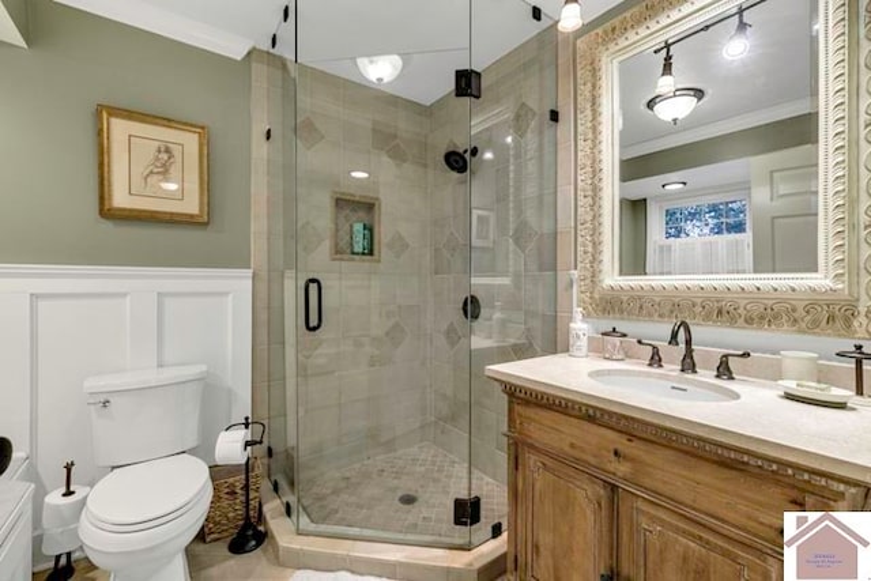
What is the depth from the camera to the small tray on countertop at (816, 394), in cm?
98.0
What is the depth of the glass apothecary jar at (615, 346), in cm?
159.1
